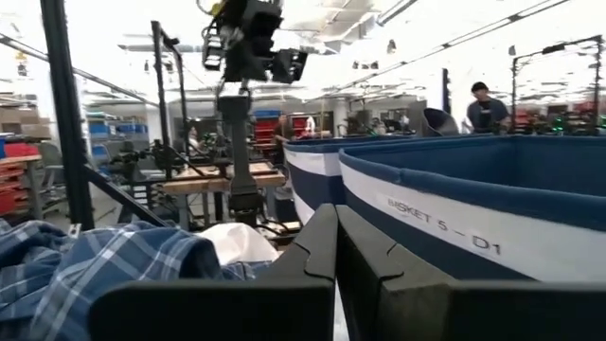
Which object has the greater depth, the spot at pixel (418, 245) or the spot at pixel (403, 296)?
spot at pixel (418, 245)
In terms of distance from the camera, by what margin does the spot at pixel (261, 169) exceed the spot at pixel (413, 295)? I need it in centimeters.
212.5
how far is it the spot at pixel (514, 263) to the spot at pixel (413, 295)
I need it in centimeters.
9.8
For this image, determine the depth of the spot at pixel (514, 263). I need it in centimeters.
11.9
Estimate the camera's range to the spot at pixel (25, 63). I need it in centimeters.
385.4
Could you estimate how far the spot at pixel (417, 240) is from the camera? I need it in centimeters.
18.4
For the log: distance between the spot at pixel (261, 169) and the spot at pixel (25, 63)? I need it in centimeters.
385.5
